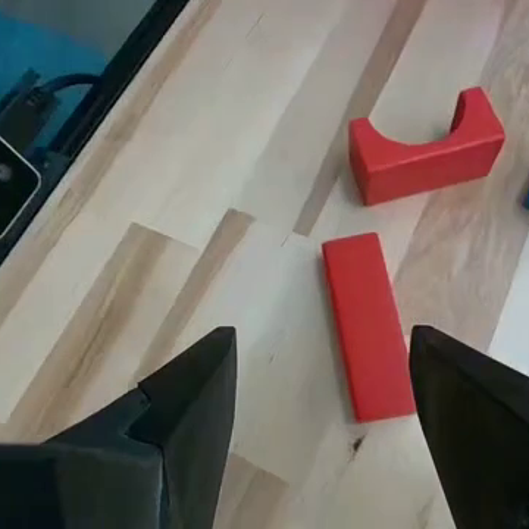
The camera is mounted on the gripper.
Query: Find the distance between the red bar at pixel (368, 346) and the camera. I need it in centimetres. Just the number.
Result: 18.6
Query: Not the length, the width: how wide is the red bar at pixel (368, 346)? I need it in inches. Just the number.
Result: 1.0
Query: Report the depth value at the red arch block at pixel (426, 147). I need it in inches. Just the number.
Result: 7.9
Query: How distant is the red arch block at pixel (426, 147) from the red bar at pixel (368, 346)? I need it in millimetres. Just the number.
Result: 87
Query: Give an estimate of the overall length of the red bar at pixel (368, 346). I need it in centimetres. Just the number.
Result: 7.5
